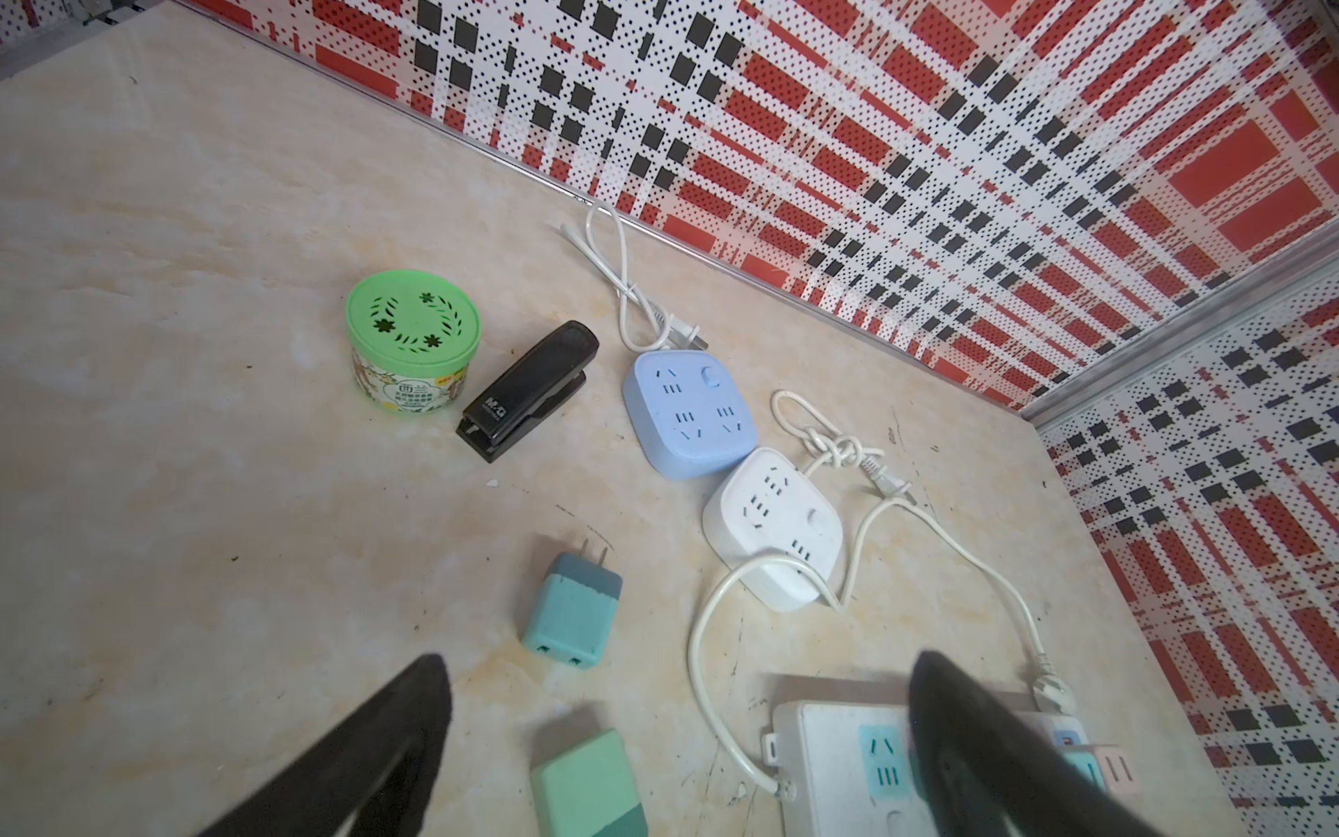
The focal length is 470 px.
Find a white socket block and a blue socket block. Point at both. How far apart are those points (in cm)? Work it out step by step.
White socket block: at (769, 510), depth: about 35.4 cm
Blue socket block: at (579, 594), depth: about 25.6 cm
Difference across the image: about 12.5 cm
Depth difference = 35.4 - 25.6 = 9.8 cm
Straight-line distance = sqrt(difference across the image^2 + depth difference^2) = sqrt(12.5^2 + 9.8^2) = 15.9 cm
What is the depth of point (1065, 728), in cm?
38.2
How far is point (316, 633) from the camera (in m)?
0.218
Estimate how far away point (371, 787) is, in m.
0.072
